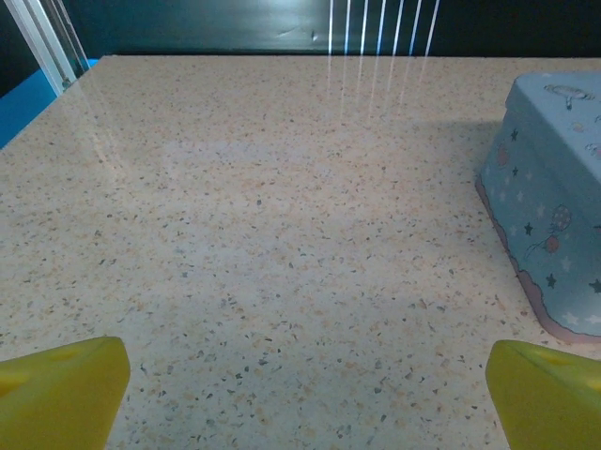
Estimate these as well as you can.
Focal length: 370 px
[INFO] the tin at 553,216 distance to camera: 6.6 in
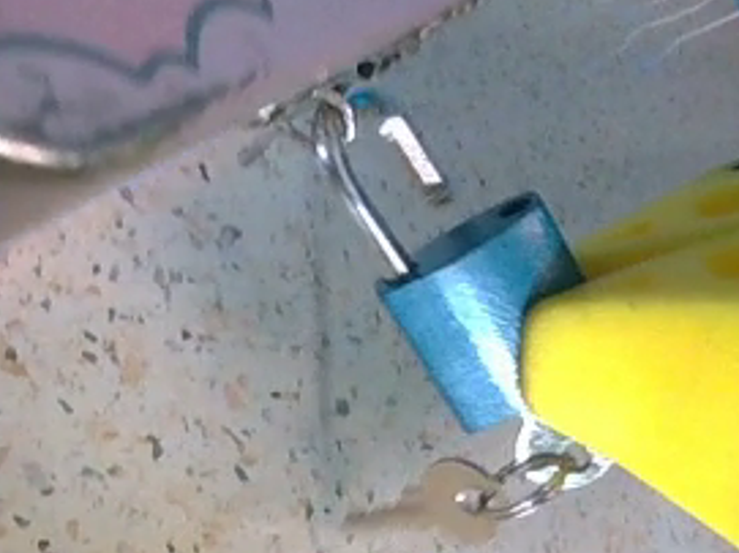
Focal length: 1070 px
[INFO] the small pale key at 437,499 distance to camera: 8.0 in
